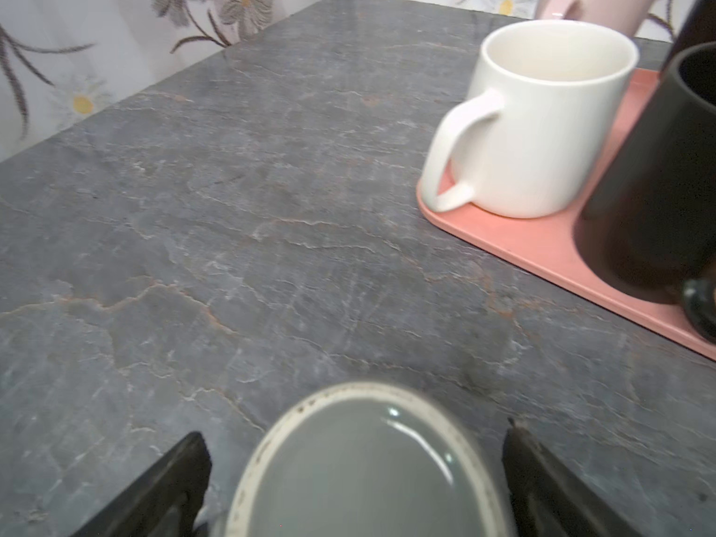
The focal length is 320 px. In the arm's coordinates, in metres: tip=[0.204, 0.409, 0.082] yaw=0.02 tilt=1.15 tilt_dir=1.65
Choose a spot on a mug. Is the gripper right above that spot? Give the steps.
Mug: pixel (361, 485)
Where the gripper would land: (351, 450)
Gap right in the picture: about 0.006 m
Gap up in the picture: about -0.011 m
Picture right, in the arm's axes = (cos(yaw), sin(yaw)) = (cos(0.02), sin(0.02)) = (1.000, 0.020)
Picture up, in the arm's axes = (-sin(yaw), cos(yaw)) = (-0.020, 1.000)
Move = gap right * picture right + gap up * picture up = 0.006 * (1.000, 0.020) + (-0.011) * (-0.020, 1.000) = (0.006, -0.011) m
New position = tip + move = (0.204, 0.409) + (0.006, -0.011) = (0.210, 0.398) m
Length of the move = sqrt(0.006^2 + (-0.011)^2) = 0.013 m
Lined up (within 0.02 m)? 0.013 < 0.02, so yes
